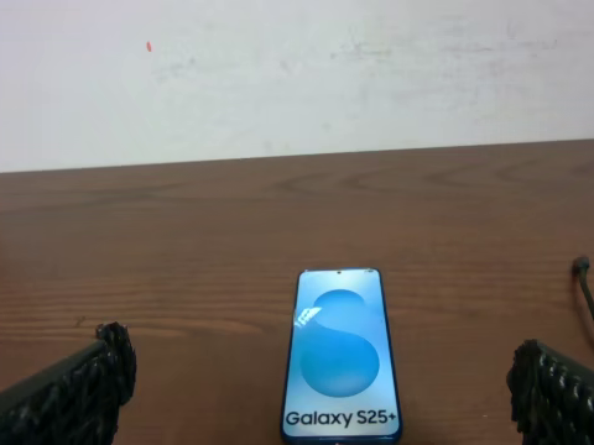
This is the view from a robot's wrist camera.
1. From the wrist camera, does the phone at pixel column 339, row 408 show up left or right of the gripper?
Right
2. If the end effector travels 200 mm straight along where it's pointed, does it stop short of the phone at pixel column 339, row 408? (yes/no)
No
